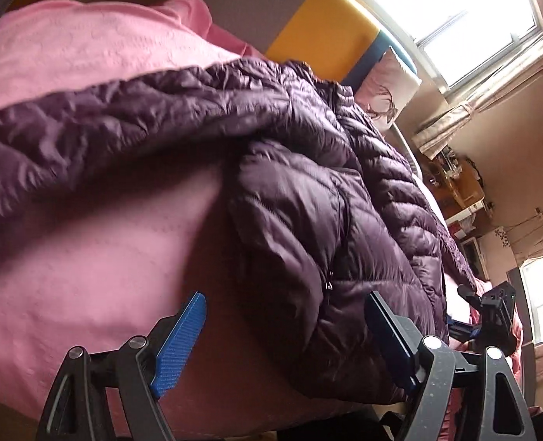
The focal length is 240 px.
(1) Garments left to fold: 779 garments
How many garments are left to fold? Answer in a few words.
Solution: 779 garments
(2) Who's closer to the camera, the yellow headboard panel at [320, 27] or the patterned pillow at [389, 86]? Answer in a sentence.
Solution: The yellow headboard panel is in front.
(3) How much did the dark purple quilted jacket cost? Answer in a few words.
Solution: Can't tell from the photo
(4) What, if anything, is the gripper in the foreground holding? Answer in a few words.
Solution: Nothing; its jaws are open
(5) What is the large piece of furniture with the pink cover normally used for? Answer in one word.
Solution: Sleeping
